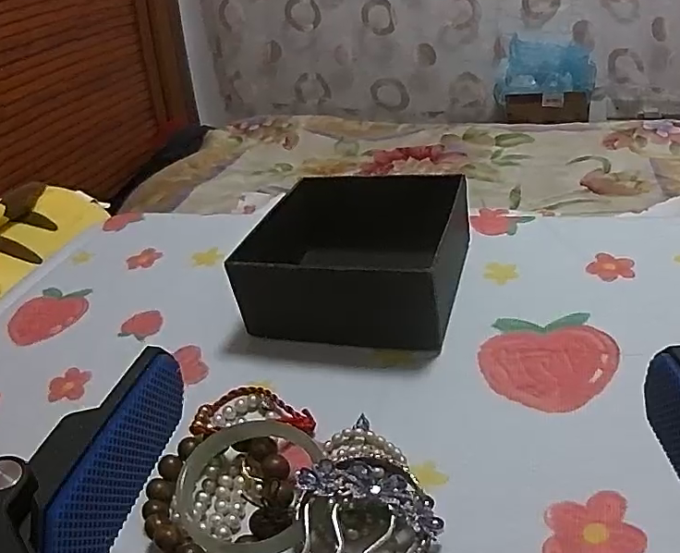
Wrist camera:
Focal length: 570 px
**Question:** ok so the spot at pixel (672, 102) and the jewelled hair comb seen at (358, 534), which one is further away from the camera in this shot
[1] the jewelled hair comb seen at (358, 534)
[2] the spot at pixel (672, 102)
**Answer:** [2]

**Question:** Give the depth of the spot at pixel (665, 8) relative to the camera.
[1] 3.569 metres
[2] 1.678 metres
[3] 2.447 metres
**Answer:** [2]

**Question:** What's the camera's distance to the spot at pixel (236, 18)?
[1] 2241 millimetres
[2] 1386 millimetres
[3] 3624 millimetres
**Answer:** [1]

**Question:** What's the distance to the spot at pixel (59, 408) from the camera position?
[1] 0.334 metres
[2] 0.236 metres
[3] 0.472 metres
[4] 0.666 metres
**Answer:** [1]

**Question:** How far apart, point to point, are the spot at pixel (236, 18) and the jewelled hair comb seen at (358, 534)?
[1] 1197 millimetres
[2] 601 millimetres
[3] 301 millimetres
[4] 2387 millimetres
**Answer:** [4]

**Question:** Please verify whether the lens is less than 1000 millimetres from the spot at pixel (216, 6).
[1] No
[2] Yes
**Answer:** [1]

